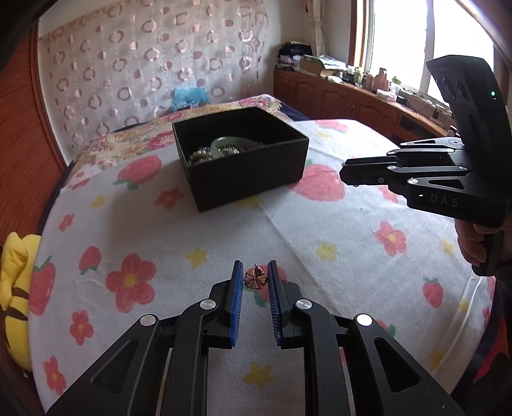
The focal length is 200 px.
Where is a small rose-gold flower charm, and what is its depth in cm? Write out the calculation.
Pixel: (255, 277)
Edge pixels: (254, 289), (257, 265)
Size in pixels = sqrt((257 - 254)^2 + (289 - 265)^2) = 24 px
Real size ≈ 1.9 cm
Depth = focal length * real size / size in pixels = 200 * 1.9 / 24 = 15.8 cm
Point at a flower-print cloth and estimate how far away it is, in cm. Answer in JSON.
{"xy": [320, 230], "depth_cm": 18.0}
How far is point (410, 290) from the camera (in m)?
0.133
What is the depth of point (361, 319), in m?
0.065
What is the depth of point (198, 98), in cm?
161.8
